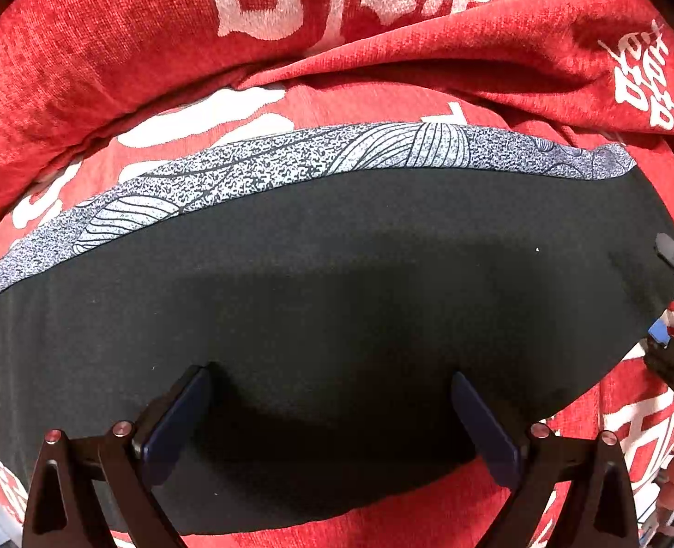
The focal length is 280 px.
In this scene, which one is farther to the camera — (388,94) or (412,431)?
(388,94)

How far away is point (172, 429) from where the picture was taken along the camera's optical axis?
0.070 meters

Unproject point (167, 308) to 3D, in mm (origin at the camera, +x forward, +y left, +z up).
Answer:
(117, 80, -16)

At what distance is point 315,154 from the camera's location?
0.133m

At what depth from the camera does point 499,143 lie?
0.475 ft

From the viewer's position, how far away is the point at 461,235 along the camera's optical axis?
13.2cm

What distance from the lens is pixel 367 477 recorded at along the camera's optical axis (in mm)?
101

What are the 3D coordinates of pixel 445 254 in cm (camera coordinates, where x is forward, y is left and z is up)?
(12.9, -5.2, 0.9)

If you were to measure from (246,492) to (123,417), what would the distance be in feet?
0.240

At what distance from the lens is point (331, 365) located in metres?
0.114

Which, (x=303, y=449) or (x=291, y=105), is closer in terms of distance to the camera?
(x=303, y=449)

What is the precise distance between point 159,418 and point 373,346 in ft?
0.286

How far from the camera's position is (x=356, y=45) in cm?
13.7

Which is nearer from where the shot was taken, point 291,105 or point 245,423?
point 245,423

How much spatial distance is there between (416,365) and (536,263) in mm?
91

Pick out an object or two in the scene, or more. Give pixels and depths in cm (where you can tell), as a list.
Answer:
- red cover (96, 63)
- patterned grey waistband (281, 165): 13.2 cm
- pants (327, 304): 12.0 cm

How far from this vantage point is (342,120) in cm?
15.5

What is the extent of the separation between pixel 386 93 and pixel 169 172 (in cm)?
14.2
